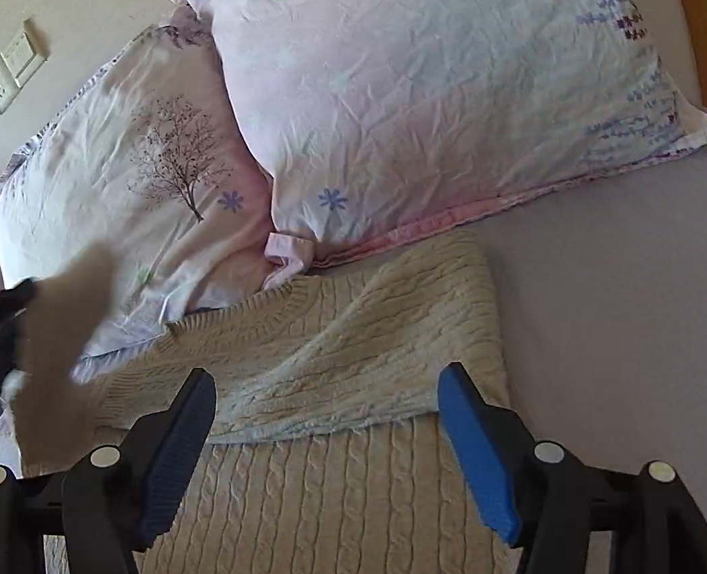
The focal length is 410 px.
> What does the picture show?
A beige cable-knit sweater lies partly folded on a bed beside two pastel patterned pillows, with black and blue gripper fingers in the foreground.
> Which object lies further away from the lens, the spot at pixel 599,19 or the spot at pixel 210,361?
spot at pixel 210,361
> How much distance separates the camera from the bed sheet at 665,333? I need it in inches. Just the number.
7
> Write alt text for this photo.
Gripper fingers over a beige knit sweater on a bed with two pillows.
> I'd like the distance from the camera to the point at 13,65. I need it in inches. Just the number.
16
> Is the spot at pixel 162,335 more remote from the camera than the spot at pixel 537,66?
Yep
